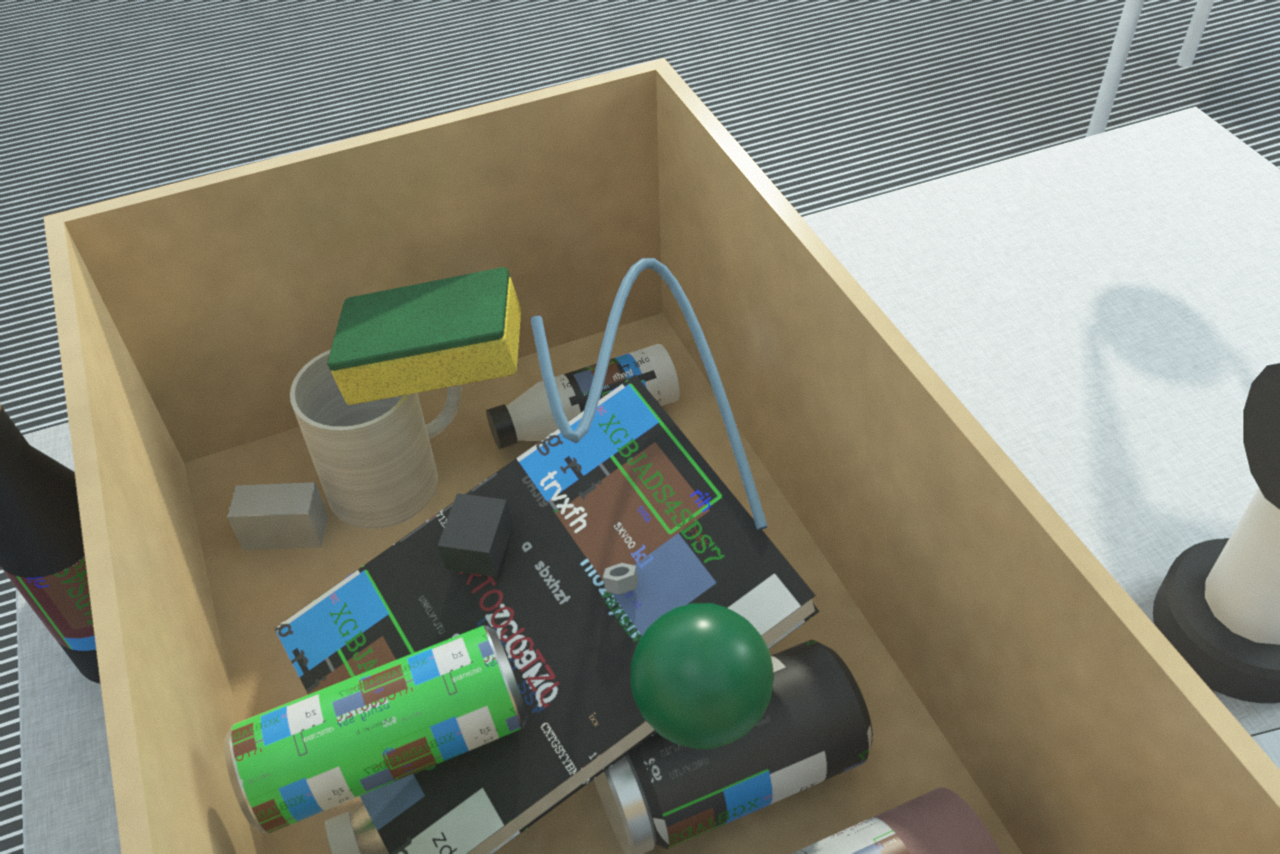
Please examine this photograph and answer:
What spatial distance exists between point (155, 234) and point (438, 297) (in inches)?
6.86

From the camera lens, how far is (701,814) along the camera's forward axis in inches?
23.45

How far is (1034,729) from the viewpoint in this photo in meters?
0.569

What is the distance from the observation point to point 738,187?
701 mm

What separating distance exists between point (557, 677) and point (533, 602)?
0.043 m

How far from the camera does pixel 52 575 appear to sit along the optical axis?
25.00 inches

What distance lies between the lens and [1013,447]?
82.4 cm

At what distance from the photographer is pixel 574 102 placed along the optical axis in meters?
0.761

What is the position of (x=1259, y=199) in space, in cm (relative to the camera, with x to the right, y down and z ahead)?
(54.0, -19.8, 100.7)

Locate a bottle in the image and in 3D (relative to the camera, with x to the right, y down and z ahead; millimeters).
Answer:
(574, 393), at (-46, -24, 812)

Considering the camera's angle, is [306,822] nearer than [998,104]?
Yes

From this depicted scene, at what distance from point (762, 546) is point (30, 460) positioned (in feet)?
1.266

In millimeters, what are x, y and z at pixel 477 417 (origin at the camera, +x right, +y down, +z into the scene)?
(-121, -7, 858)

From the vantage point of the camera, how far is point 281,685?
711mm

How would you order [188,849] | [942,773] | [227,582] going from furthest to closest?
[227,582] → [942,773] → [188,849]

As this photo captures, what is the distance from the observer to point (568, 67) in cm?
233.7

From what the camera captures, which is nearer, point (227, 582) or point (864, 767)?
point (864, 767)

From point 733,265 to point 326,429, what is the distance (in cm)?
27.9
